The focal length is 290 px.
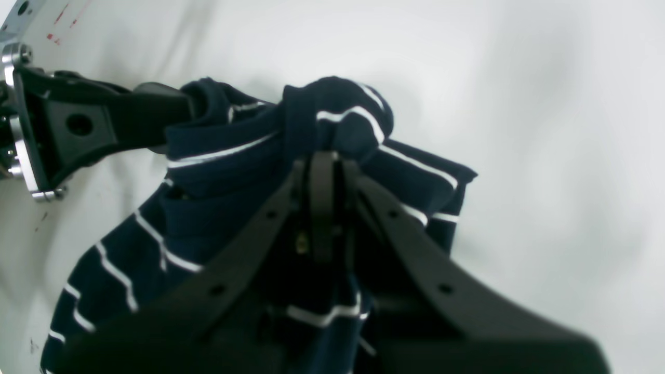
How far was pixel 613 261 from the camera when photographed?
0.14 m

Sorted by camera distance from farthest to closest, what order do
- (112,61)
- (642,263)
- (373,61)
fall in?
(112,61), (373,61), (642,263)

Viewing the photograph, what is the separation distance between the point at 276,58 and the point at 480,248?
20.8 centimetres

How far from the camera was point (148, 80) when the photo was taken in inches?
11.19

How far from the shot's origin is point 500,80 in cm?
17.7

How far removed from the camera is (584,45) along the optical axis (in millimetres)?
167

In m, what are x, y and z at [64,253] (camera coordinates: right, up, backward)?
(-0.244, -0.060, -0.255)

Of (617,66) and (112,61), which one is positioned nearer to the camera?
(617,66)

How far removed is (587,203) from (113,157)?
0.36 m

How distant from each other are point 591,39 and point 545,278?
14.4 centimetres

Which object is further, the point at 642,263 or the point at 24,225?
the point at 24,225

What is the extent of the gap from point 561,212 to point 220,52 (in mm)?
287

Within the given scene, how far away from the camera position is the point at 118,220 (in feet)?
0.80

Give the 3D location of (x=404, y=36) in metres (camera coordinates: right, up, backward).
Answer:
(0.052, 0.110, -0.206)

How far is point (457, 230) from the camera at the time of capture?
16.2cm

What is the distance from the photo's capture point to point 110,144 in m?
0.17

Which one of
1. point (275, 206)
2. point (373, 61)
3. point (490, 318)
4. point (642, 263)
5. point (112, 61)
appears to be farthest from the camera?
point (112, 61)

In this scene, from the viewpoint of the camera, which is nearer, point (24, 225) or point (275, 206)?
point (275, 206)

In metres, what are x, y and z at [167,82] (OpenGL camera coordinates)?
(-0.161, 0.101, -0.274)

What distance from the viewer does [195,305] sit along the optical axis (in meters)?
0.05

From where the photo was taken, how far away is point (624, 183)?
0.14 metres

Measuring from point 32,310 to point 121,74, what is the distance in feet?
0.79
